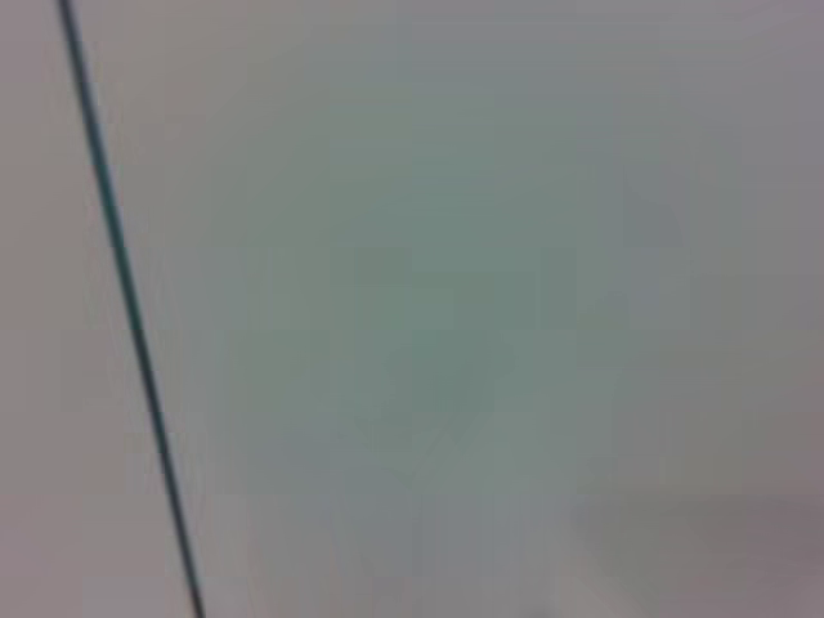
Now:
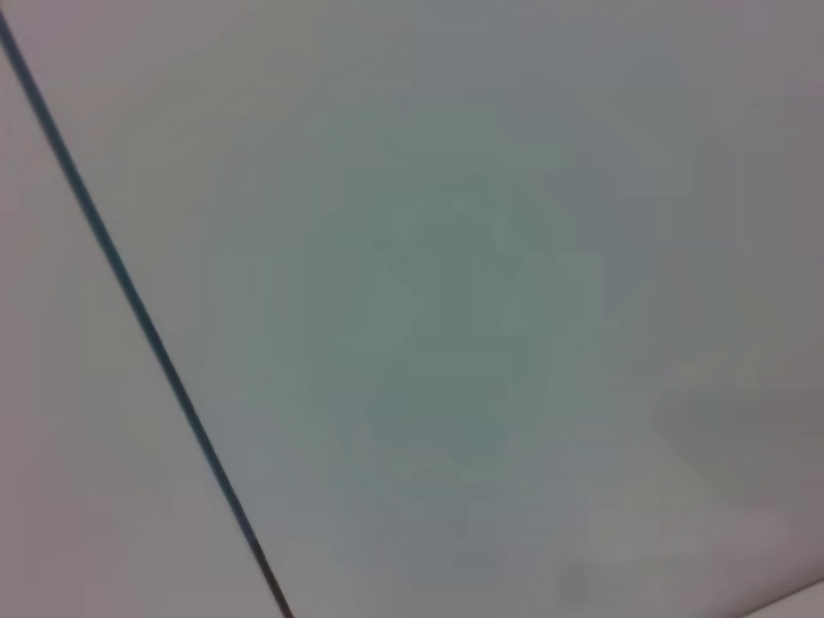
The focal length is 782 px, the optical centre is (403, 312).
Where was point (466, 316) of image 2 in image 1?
[446, 416]
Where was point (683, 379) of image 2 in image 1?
[638, 519]
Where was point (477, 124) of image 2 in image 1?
[497, 239]
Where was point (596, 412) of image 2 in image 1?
[550, 535]
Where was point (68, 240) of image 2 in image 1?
[78, 266]
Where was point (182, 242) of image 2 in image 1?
[189, 291]
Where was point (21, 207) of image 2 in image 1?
[39, 225]
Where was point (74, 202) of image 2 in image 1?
[93, 231]
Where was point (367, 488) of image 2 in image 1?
[310, 566]
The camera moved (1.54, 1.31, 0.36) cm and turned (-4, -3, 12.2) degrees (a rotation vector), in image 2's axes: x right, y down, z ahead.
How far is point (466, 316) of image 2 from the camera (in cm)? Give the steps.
In image 1: (446, 416)
Lens distortion: small
Corrected for the turn = (446, 416) rotated by (4, 3, -12.2) degrees = (502, 346)
Parallax in x = 502 - 466 = 36 px
Pixels from centre = 502 - 403 = 99 px
Depth = (focal length · move right - pixels from centre · move ahead) / parallax = (782 · 1.54 - 99 · 0.36) / 36 = (1204.28 - 35.64) / 36 = 1168.64 / 36 = 32.5 cm
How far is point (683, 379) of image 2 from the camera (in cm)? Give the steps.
In image 1: (638, 519)
Lens distortion: small
Corrected for the turn = (638, 519) rotated by (4, 3, -12.2) degrees = (713, 407)
Parallax in x = 713 - 683 = 30 px
Pixels from centre = 713 - 403 = 310 px
Depth = (focal length · move right - pixels from centre · move ahead) / parallax = (782 · 1.54 - 310 · 0.36) / 30 = (1204.28 - 111.6) / 30 = 1092.68 / 30 = 36.4 cm
